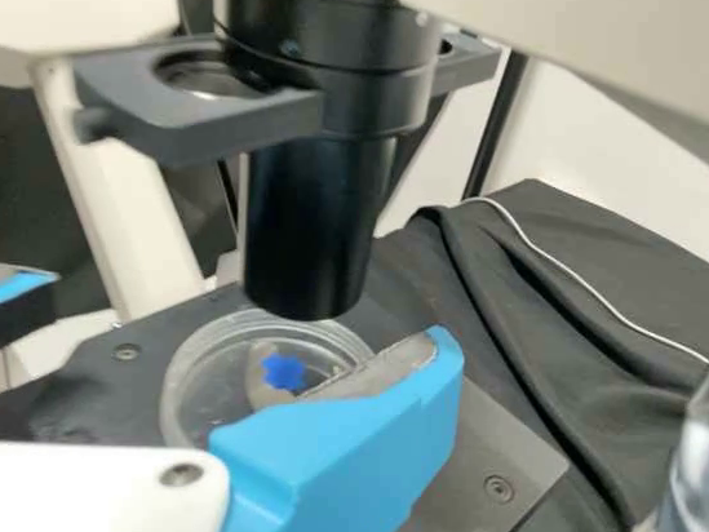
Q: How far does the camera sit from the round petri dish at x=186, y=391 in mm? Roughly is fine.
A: Around 246 mm
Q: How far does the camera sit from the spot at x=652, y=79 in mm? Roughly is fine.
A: Around 89 mm
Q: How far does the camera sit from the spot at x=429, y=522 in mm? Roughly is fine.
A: Around 228 mm
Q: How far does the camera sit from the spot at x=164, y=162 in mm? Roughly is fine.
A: Around 118 mm
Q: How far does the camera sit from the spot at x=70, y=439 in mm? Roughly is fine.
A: Around 234 mm
